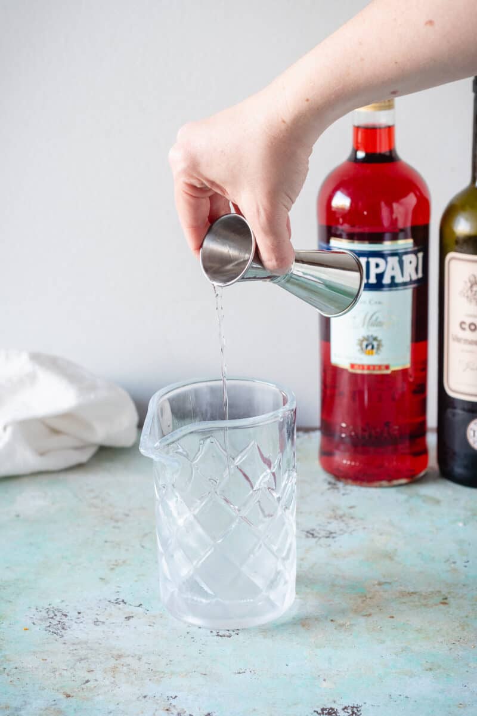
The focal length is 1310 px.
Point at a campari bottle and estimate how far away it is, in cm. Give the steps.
Position in the image: (380, 314)
Endpoints: (375, 483), (377, 102)
Apparent size = sqrt((377 - 375)^2 + (483 - 102)^2) = 381 px
True size ≈ 28.7 cm
Distance from the camera = focal length * true size / apparent size = 1310 * 28.7 / 381 = 98.7 cm
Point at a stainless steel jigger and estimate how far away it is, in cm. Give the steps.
Position in the image: (300, 280)
Endpoints: (203, 244), (361, 291)
Apparent size = sqrt((361 - 203)^2 + (291 - 244)^2) = 165 px
True size ≈ 10.7 cm
Distance from the camera = focal length * true size / apparent size = 1310 * 10.7 / 165 = 85.0 cm
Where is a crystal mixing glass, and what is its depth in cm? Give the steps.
Position in the image: (224, 500)
Endpoints: (217, 382), (230, 626)
Apparent size = sqrt((230 - 217)^2 + (626 - 382)^2) = 244 px
True size ≈ 15.6 cm
Distance from the camera = focal length * true size / apparent size = 1310 * 15.6 / 244 = 83.8 cm
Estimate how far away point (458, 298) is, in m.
0.973
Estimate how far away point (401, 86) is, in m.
0.747
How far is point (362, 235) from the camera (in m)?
0.974
